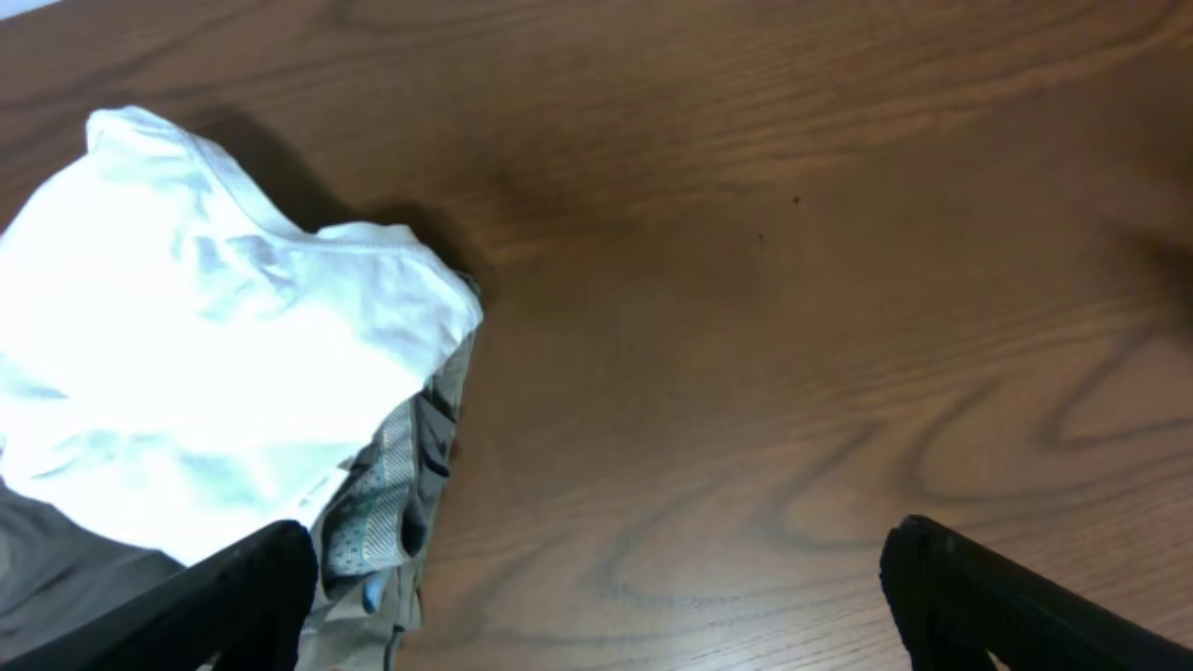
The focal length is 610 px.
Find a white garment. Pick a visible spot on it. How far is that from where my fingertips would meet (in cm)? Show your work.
Where the fingertips would meet: at (596, 550), depth ≈ 9.5 cm
White garment: at (220, 338), depth ≈ 31.1 cm
Forward = object depth − fingertip depth = 31.1 − 9.5 = 21.6 cm
Right of the fingertips ≈ -19.7 cm
Down from the fingertips ≈ -3.2 cm
Straight-line distance = √(forward² + right² + down²) = √(21.6² + (-19.7)² + (-3.2)²) = 29.4 cm
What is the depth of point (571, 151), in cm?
44.6
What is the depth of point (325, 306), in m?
0.32
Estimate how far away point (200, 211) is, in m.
0.34
